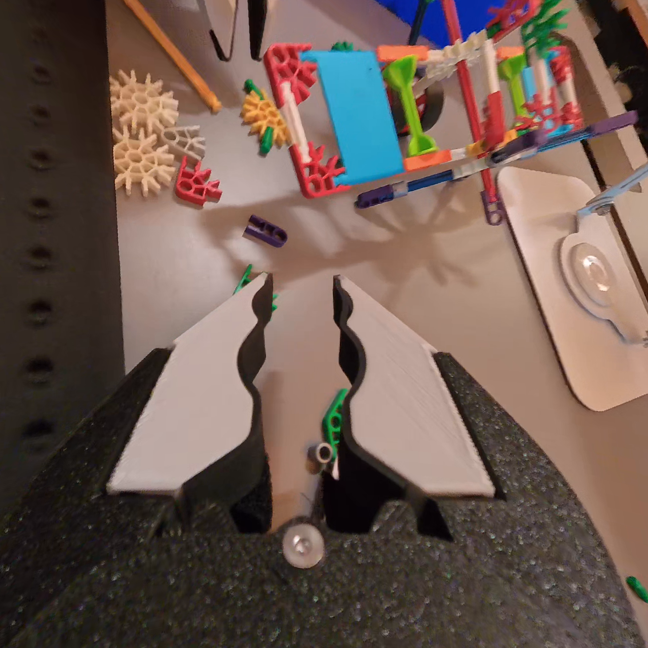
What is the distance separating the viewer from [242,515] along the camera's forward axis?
0.520 feet

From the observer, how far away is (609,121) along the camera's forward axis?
209 mm

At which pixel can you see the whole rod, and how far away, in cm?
(166,44), 20.1 cm

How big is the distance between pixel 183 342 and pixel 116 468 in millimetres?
38

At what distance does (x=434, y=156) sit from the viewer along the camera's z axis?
0.197 meters

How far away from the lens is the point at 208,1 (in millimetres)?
170

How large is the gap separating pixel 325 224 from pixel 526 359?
18.4cm

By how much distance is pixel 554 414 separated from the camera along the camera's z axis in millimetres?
277

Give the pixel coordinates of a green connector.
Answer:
(245, 280)

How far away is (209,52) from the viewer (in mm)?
220

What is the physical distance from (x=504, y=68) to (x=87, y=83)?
0.815 feet

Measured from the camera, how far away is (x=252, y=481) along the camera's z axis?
7.8 centimetres

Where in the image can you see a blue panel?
(360, 116)

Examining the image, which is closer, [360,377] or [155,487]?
[155,487]

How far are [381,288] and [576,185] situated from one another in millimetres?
308

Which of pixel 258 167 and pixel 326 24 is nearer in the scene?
pixel 258 167

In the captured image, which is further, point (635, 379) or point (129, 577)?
point (635, 379)

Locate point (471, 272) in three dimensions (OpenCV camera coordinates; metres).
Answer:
(0.111, -0.040, 0.279)

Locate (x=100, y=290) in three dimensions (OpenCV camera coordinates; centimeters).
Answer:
(-9.3, -1.4, 14.3)

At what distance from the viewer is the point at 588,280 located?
1.094ft
